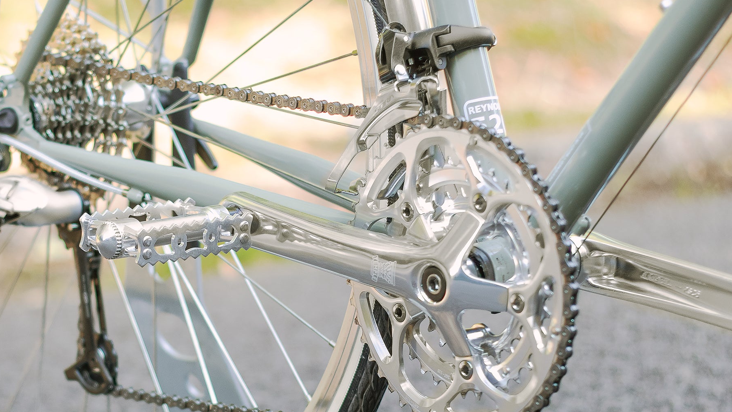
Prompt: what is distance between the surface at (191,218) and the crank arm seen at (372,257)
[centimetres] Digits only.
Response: 12.0

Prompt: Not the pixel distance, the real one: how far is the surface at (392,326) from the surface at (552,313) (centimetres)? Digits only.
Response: 12.0

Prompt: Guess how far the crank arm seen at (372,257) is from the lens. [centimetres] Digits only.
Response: 97.4

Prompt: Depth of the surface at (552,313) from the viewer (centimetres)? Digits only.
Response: 90.5

